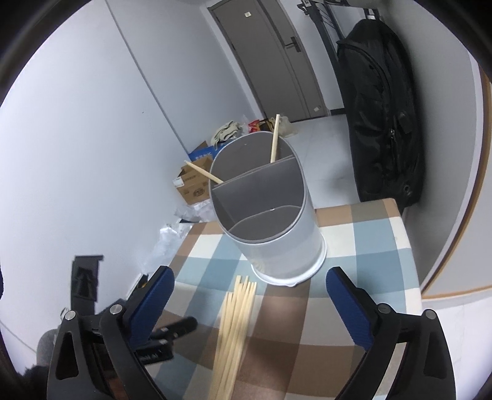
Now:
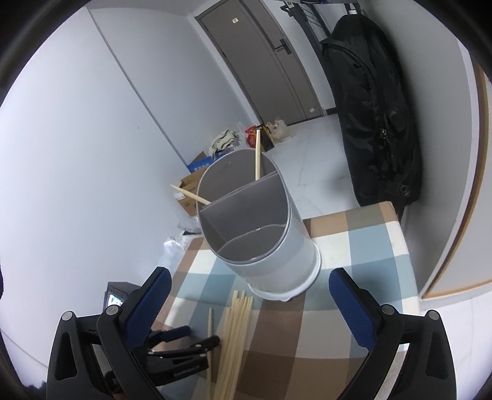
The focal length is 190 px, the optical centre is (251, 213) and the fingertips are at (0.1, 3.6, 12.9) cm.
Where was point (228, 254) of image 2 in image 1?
[240, 232]
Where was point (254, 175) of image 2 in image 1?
[270, 158]
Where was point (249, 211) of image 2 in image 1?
[262, 192]
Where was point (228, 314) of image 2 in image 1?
[230, 300]
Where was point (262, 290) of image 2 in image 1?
[268, 274]
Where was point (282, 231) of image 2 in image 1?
[297, 212]
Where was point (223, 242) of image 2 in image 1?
[232, 222]
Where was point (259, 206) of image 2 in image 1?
[273, 188]
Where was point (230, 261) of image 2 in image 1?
[242, 240]
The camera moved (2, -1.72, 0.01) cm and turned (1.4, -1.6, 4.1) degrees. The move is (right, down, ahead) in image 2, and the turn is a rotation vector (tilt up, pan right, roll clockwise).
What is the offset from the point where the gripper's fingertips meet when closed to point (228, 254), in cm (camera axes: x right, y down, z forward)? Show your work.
In image 1: (240, 232)
Lens distortion: small
Without the rotation = (240, 232) rotated by (-1.4, 1.6, -4.1) degrees = (247, 237)
Disparity in x = 247 - 228 = 19 px
Pixels from centre = 247 - 251 = -4 px
Depth = (focal length * move right - pixels from centre * move ahead) / disparity = (190 * 2 - (-4) * 0.01) / 19 = (380 - (-0.04)) / 19 = 380.04 / 19 = 20.0 cm
Right of the camera = (x - centre x) * depth / focal length = (228 - 251) * 20.0 / 190 = -2.4 cm
Down from the camera = (y - centre y) * depth / focal length = (254 - 213) * 20.0 / 190 = 4.3 cm
From the fingertips = (right, down, depth) - fingertips = (-2.4, 4.3, 20.0) - (0.1, 3.6, 12.9) = (-2.5, 0.7, 7.1) cm
Between the fingers? no
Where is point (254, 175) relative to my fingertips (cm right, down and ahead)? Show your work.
In image 1: (270, 158)
Lens distortion: small
Without the rotation = (270, 158) rotated by (-1.4, 1.6, -4.1) degrees = (271, 161)
Disparity in x = 271 - 254 = 17 px
Pixels from centre = 271 - 251 = 20 px
Depth = (focal length * move right - pixels from centre * move ahead) / disparity = (190 * 2 - 20 * 0.01) / 17 = (380 - 0.2) / 17 = 379.8 / 17 = 22.3 cm
Right of the camera = (x - centre x) * depth / focal length = (254 - 251) * 22.3 / 190 = 0.4 cm
Down from the camera = (y - centre y) * depth / focal length = (175 - 213) * 22.3 / 190 = -4.5 cm
From the fingertips = (right, down, depth) - fingertips = (0.4, -4.5, 22.3) - (0.1, 3.6, 12.9) = (0.3, -8.1, 9.4) cm
Between the fingers? no
